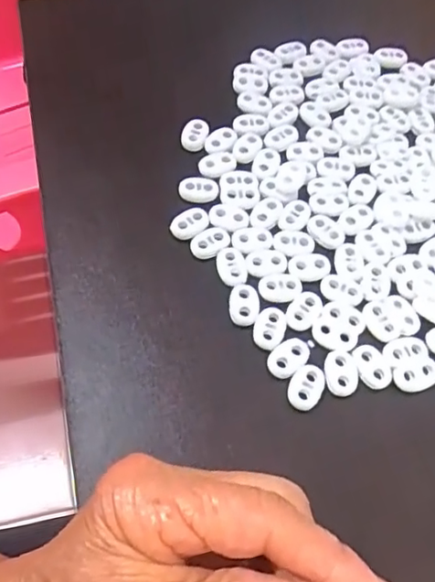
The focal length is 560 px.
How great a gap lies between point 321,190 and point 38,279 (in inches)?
35.64

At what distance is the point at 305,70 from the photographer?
375 millimetres

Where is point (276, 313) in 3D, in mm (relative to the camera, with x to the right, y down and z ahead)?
(30, 11, 288)

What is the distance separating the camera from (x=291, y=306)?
0.951ft

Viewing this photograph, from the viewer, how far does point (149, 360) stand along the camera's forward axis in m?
0.278

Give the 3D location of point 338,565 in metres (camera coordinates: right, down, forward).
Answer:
(0.035, 0.079, 0.165)

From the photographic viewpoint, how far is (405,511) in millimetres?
255

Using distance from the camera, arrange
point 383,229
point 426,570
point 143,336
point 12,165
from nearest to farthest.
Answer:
1. point 426,570
2. point 143,336
3. point 383,229
4. point 12,165

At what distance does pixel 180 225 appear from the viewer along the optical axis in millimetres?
307

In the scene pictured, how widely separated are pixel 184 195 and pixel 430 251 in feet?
0.457

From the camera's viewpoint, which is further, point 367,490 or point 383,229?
point 383,229

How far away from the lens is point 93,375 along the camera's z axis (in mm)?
272

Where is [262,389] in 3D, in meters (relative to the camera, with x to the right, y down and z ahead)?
(0.021, 0.047, 0.272)

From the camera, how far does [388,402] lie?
0.275m

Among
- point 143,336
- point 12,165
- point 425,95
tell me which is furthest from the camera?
point 12,165

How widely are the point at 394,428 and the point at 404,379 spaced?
0.081 ft

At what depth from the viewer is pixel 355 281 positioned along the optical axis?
0.302 m

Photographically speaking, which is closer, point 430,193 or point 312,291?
point 312,291

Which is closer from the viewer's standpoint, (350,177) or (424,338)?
(424,338)

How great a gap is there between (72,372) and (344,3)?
38.5 cm

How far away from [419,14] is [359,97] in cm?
17.8

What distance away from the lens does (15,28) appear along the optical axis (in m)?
0.997

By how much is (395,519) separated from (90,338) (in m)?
0.163
